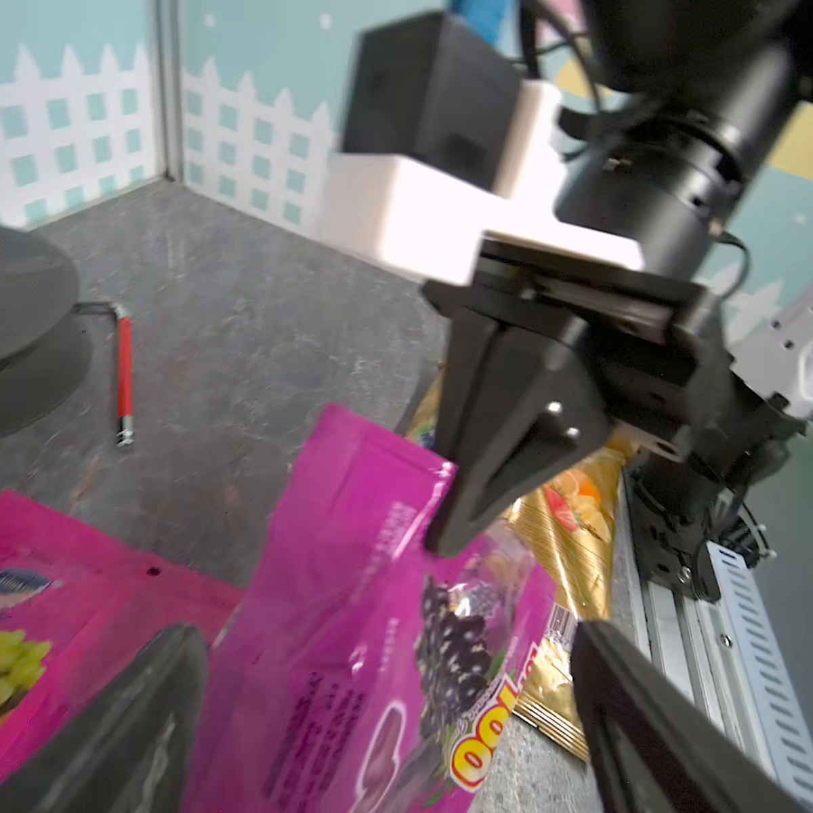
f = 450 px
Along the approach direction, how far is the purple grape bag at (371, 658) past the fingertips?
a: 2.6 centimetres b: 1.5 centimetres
a
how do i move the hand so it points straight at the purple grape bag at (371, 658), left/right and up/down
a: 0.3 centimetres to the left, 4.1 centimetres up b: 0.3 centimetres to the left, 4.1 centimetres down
b
